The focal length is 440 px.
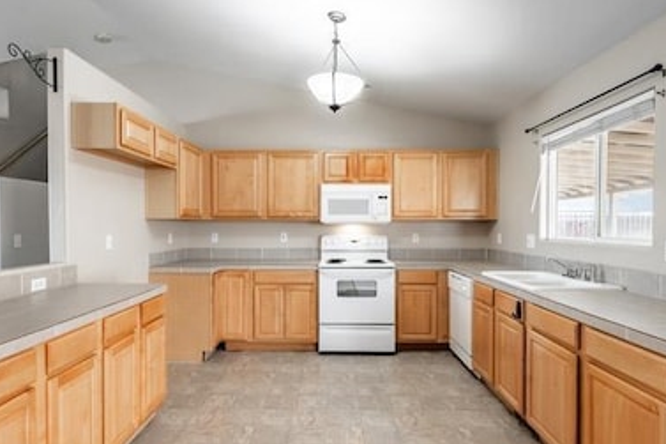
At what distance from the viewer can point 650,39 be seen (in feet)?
7.71

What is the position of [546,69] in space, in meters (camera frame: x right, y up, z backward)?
(1.55, 1.10, -3.19)

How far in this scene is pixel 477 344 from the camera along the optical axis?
11.3 ft

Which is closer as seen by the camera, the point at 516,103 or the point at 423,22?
the point at 423,22

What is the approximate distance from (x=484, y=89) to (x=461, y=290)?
5.81 feet

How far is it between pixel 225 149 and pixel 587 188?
351 centimetres

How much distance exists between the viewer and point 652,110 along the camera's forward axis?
7.83 feet

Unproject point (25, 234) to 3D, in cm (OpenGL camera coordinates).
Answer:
(-242, -10, -344)

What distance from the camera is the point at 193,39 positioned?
154 inches

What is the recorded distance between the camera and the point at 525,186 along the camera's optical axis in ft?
13.0

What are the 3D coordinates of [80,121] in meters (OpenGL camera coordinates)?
(-1.58, 0.63, -2.74)

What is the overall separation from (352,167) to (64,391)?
11.2ft

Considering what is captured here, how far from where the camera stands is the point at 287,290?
435 cm

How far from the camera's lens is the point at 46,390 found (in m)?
1.64

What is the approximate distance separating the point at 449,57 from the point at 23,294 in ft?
10.3

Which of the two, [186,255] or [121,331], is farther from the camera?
[186,255]

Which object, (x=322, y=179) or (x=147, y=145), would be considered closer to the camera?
(x=147, y=145)

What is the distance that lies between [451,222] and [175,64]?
3.49 metres

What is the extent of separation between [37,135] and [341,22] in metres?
3.17

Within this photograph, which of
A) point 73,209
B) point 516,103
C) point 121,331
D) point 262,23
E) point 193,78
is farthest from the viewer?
point 193,78

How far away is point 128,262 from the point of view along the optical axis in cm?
362

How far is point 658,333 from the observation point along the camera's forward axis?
5.06 ft

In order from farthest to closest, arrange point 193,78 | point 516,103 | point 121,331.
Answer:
point 193,78 > point 516,103 > point 121,331
